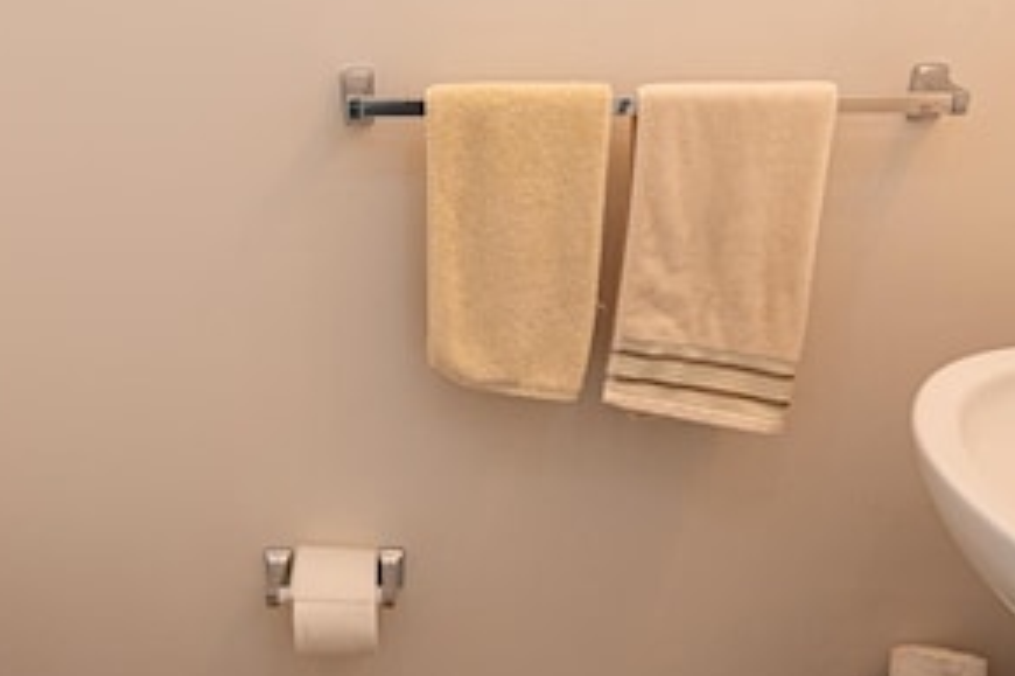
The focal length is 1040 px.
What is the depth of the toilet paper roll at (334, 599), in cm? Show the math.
Edge pixels: (333, 546), (333, 654)
Physical size ≈ 13.7 cm
Size in pixels = 654 - 546 = 108 px
Depth = focal length * physical size / size in pixels = 1040 * 13.7 / 108 = 131.9 cm
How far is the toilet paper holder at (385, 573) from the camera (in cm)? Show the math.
Edge pixels: (264, 576), (406, 576)
Physical size ≈ 18.6 cm
Size in pixels = 406 - 264 = 142 px
Depth = focal length * physical size / size in pixels = 1040 * 18.6 / 142 = 136.2 cm
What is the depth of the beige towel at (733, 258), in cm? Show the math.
Edge pixels: (740, 83), (694, 423)
Physical size ≈ 37.4 cm
Size in pixels = sqrt((740 - 694)^2 + (423 - 83)^2) = 343 px
Depth = focal length * physical size / size in pixels = 1040 * 37.4 / 343 = 113.4 cm
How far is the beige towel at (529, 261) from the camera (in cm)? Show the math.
Edge pixels: (522, 83), (498, 395)
Physical size ≈ 34.2 cm
Size in pixels = sqrt((522 - 498)^2 + (395 - 83)^2) = 313 px
Depth = focal length * physical size / size in pixels = 1040 * 34.2 / 313 = 113.6 cm
